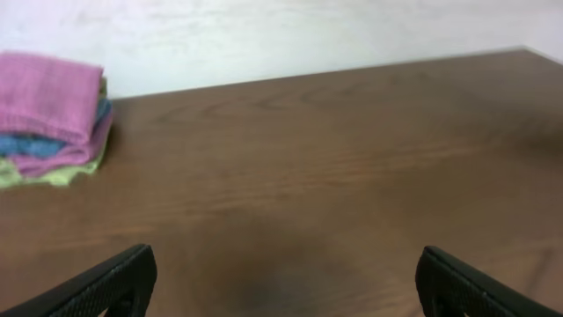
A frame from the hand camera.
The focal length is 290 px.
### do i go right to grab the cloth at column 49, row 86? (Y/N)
N

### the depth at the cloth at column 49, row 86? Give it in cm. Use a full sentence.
Along the camera's viewing axis, the cloth at column 49, row 86 is 38.2 centimeters out.

